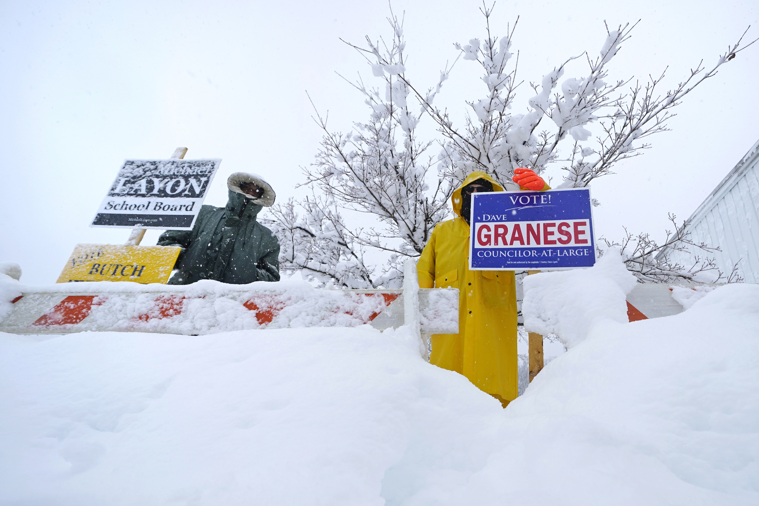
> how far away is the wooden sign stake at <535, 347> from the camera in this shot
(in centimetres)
Around 193.5 cm.
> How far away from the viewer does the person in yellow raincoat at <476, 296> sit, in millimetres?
1735 mm.
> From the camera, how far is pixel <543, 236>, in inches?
Close to 55.4 in.
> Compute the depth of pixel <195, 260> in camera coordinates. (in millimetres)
I'd say 1974 mm.
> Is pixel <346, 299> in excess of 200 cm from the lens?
no
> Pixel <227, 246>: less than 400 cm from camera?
yes
